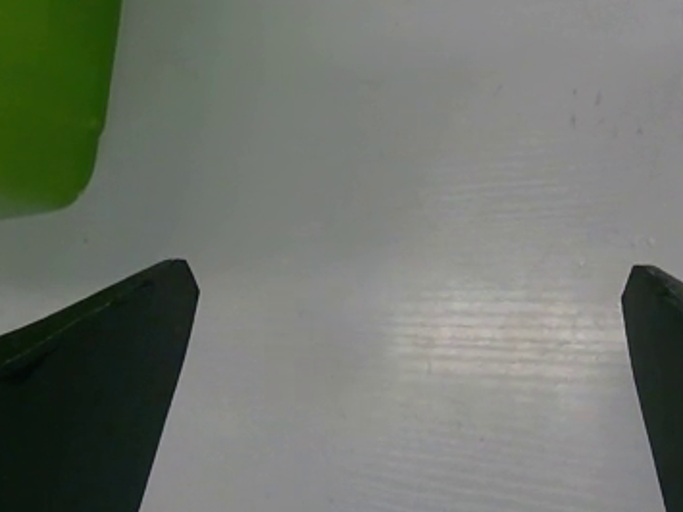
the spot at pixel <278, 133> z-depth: 15.4 inches
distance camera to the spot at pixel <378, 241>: 13.7 inches
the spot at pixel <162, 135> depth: 17.1 inches
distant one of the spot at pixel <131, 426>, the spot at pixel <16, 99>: the spot at pixel <16, 99>
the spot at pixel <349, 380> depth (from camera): 13.6 inches
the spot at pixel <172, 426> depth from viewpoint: 15.6 inches
